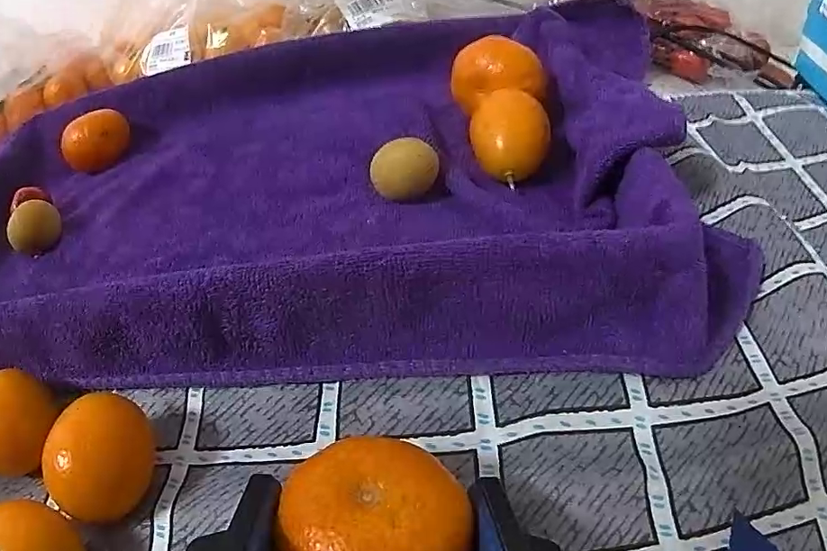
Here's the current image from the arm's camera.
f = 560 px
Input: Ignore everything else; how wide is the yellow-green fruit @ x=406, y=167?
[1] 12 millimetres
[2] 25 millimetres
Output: 2
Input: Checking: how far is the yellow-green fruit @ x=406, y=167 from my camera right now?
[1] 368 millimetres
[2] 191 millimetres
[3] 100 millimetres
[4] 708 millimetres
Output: 2
